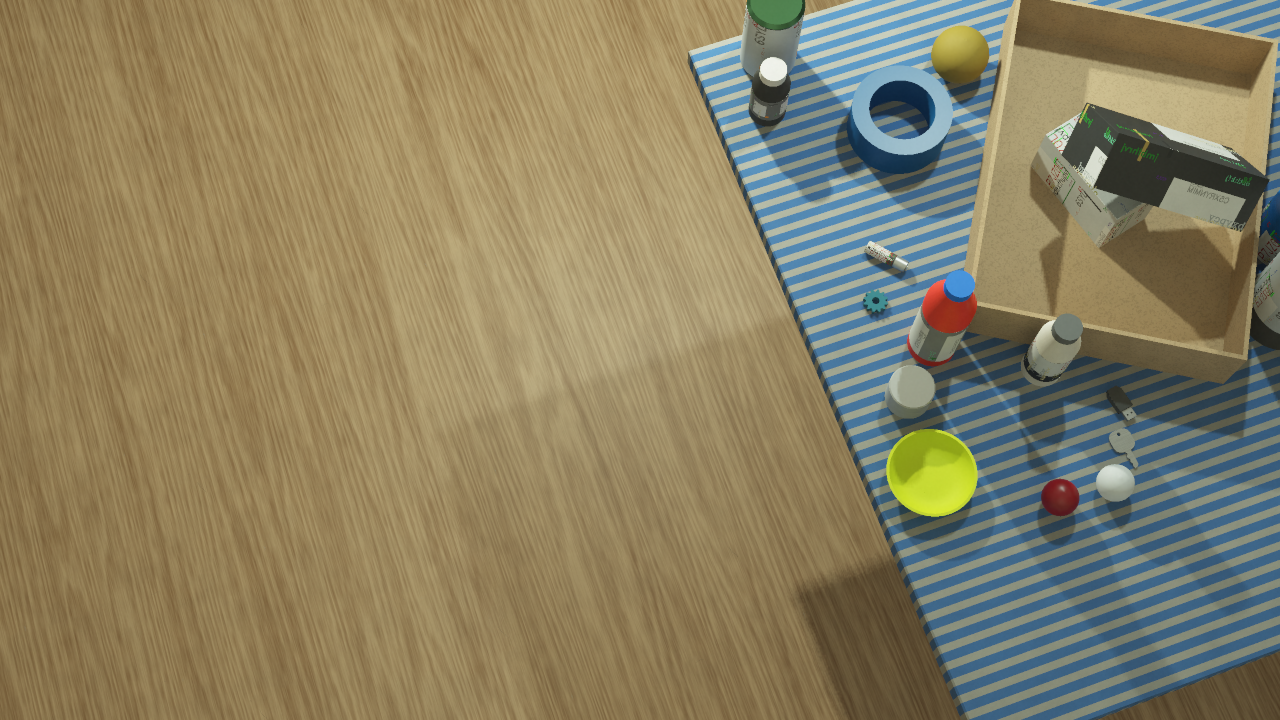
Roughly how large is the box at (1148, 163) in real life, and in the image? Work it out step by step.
Actual size ≈ 20.7 cm
Endpoints: (1069, 138), (1259, 198)
Apparent size = √((1259 - 1069)² + (198 - 138)²) = 199 px
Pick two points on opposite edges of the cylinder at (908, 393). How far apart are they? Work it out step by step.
Actual size ≈ 5.8 cm
Endpoints: (898, 415), (921, 368)
Apparent size = √((921 - 898)² + (415 - 368)²) = 52 px
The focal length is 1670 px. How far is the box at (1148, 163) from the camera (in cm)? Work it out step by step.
Distance from the camera = focal length × actual size / apparent size = 1670 × 20.7 / 199 = 173.7 cm
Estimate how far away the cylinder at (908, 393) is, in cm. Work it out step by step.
Distance from the camera = focal length × actual size / apparent size = 1670 × 5.8 / 52 = 186.3 cm
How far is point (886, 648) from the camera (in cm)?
250.2
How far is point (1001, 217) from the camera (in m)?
1.91
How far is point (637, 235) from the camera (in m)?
2.73
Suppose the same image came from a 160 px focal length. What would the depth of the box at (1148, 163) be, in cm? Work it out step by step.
Distance from the camera = focal length × actual size / apparent size = 160 × 20.7 / 199 = 16.6 cm
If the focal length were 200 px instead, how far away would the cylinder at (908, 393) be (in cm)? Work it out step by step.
Distance from the camera = focal length × actual size / apparent size = 200 × 5.8 / 52 = 22.3 cm
